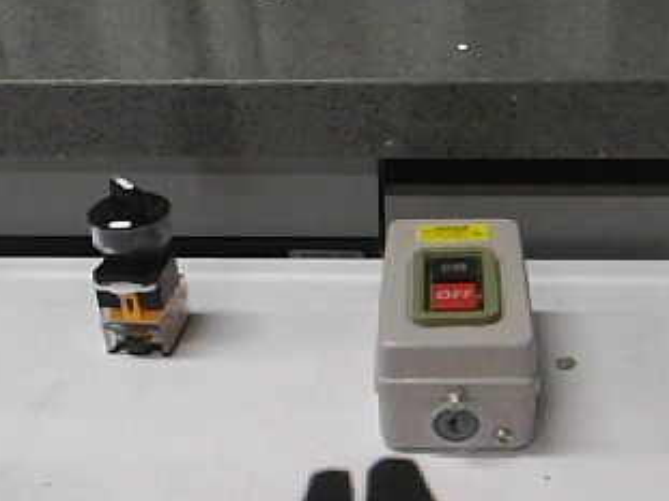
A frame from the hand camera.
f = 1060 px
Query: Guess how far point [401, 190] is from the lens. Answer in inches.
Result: 20.2
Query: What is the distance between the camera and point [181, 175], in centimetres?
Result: 51.9
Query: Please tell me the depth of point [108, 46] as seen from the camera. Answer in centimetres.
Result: 54.4
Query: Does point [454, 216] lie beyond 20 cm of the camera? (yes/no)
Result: Yes.
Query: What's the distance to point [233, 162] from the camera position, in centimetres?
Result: 50.6
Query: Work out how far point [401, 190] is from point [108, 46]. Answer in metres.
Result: 0.168
